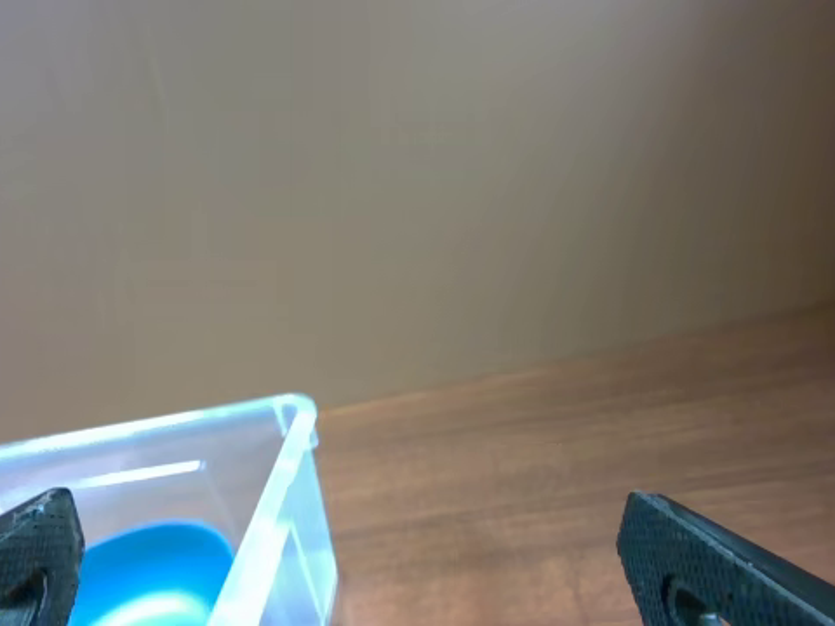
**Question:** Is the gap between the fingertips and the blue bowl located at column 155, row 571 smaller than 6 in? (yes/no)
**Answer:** No.

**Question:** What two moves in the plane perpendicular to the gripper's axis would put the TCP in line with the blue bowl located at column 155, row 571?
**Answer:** Left: 5.8 in, then down: 10.0 in.

